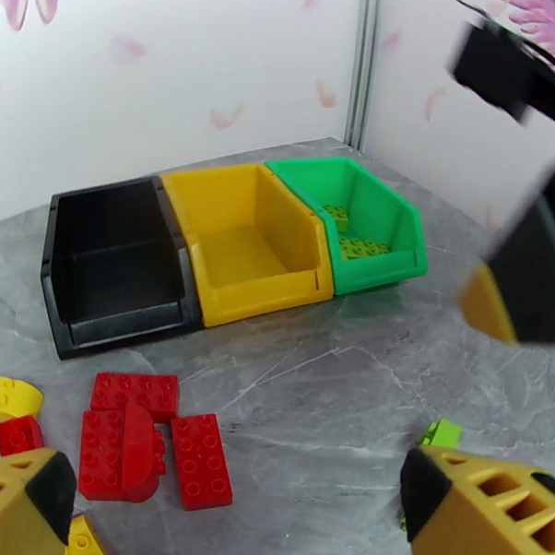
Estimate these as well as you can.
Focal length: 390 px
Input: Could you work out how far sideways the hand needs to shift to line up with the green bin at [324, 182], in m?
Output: right 0.11 meters
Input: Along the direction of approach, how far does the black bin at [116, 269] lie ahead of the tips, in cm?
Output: 30 centimeters
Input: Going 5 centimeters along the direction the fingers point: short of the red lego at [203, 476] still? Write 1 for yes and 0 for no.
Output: 1
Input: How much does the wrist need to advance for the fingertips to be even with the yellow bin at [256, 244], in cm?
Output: 35 centimeters
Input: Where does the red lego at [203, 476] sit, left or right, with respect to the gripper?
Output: left
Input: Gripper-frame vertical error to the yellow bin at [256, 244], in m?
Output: down 0.08 meters
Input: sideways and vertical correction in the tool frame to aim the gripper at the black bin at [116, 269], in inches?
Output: left 5 inches, down 3 inches
